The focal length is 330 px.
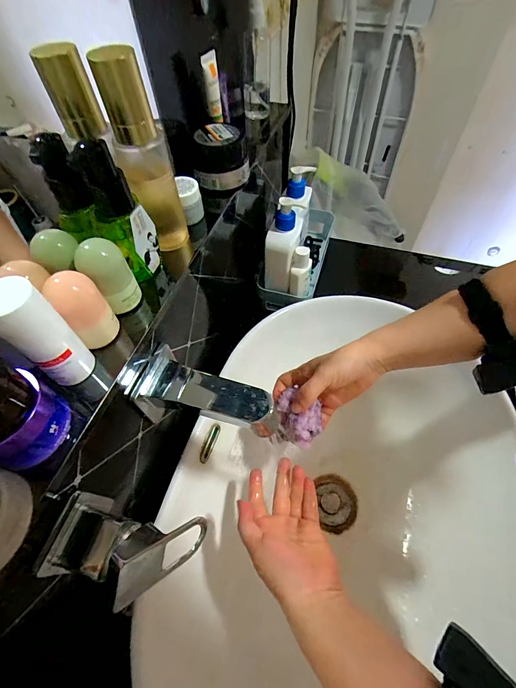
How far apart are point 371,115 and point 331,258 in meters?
0.766

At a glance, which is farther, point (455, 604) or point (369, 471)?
point (369, 471)

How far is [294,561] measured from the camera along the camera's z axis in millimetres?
320

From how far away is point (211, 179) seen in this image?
1.276ft

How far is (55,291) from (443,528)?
545 millimetres

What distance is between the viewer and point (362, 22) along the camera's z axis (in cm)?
94.8

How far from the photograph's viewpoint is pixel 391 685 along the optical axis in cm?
24.9

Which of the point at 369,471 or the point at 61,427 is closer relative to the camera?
the point at 61,427

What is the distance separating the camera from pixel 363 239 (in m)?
1.019

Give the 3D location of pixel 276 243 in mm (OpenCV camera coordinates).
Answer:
(28, -158, 516)

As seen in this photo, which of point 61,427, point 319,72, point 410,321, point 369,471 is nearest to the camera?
point 61,427

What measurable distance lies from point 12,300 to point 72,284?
5.0 cm

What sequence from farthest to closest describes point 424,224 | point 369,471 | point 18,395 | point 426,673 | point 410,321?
point 424,224
point 369,471
point 410,321
point 426,673
point 18,395

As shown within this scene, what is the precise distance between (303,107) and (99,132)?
1.041 metres

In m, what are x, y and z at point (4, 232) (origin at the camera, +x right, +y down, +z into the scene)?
(-0.401, -0.177, 0.521)

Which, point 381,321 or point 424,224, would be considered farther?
point 424,224

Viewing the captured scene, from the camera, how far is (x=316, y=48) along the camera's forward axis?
104.6 cm

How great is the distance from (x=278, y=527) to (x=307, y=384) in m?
0.162

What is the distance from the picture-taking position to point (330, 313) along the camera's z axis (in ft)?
1.753

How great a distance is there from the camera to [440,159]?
1.416m

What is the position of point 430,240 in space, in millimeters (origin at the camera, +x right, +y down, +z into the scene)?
(897, -534, 1708)

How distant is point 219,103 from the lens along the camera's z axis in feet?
1.311

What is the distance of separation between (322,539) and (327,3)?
1.322 metres
